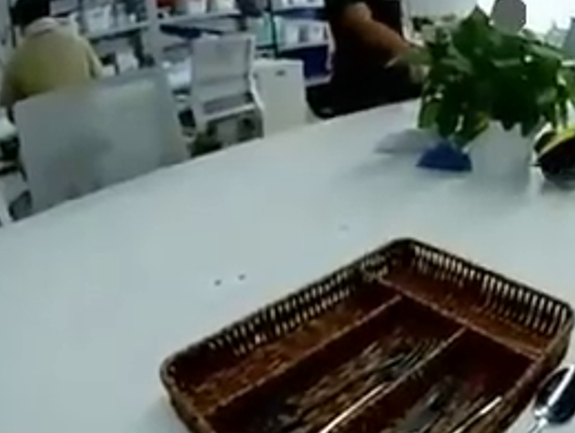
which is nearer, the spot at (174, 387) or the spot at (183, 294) spot at (174, 387)
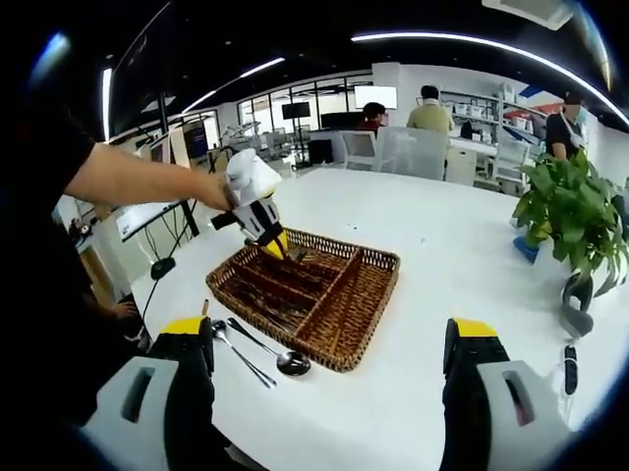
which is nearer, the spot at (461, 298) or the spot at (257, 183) spot at (257, 183)
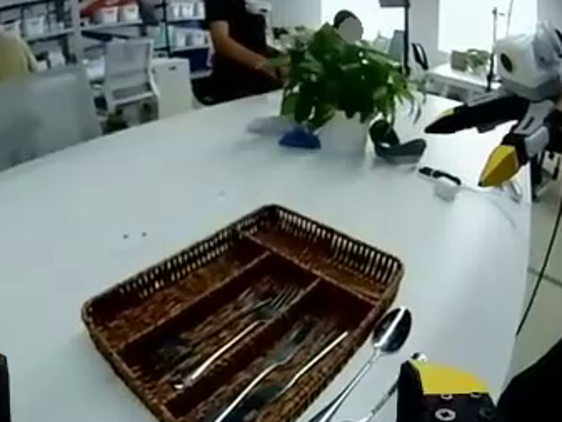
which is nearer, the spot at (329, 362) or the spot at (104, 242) spot at (329, 362)
